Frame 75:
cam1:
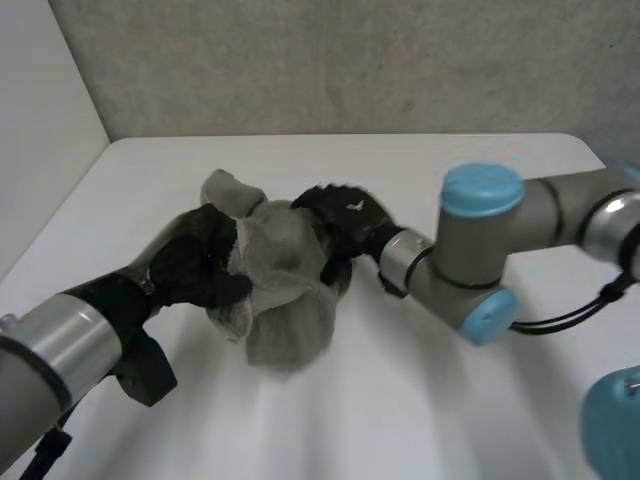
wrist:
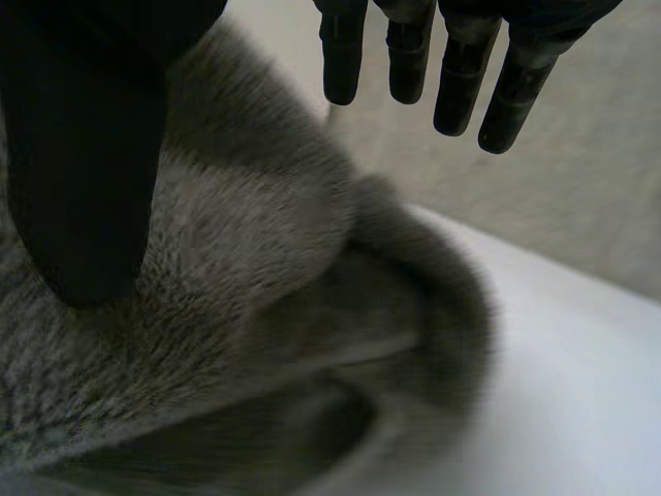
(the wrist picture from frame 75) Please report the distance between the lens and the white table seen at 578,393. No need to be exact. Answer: 303 mm
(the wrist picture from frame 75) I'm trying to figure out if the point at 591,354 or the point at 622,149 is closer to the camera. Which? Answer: the point at 591,354
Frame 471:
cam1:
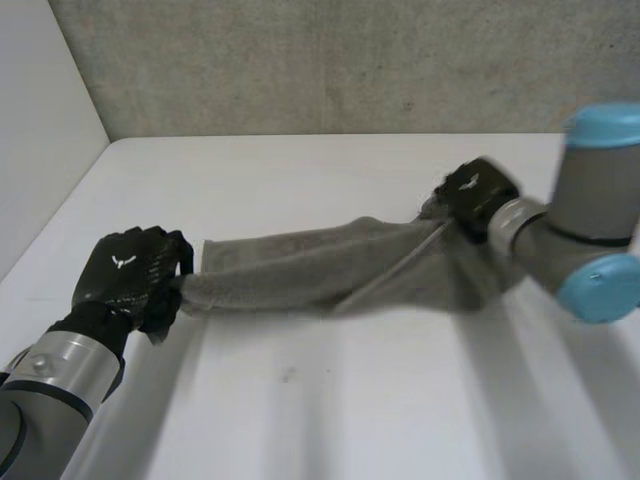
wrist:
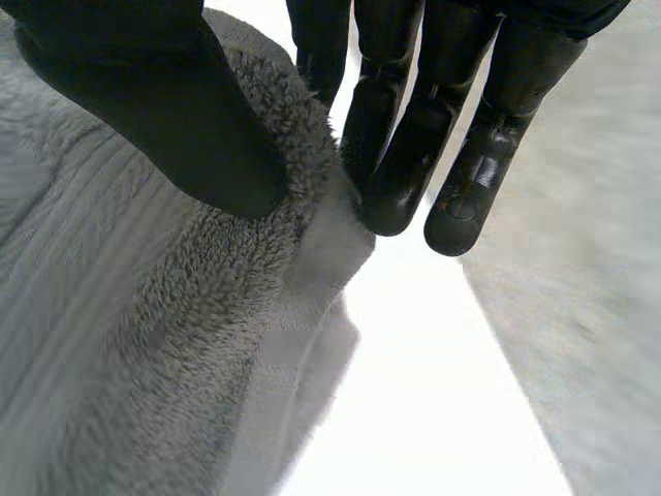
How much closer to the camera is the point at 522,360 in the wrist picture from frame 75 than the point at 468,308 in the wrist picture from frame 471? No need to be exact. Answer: 227 mm
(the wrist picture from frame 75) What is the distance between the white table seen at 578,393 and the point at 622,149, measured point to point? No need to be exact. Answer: 331 mm
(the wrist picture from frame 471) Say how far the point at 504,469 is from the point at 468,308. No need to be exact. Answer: 199 mm
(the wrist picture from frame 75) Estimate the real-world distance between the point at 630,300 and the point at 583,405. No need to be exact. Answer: 246 mm
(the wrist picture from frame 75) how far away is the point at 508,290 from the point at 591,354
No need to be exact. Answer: 113 mm
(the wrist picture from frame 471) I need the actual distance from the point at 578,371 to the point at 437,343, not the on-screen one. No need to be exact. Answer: 203 mm
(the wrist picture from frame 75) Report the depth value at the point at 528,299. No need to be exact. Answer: 441 mm
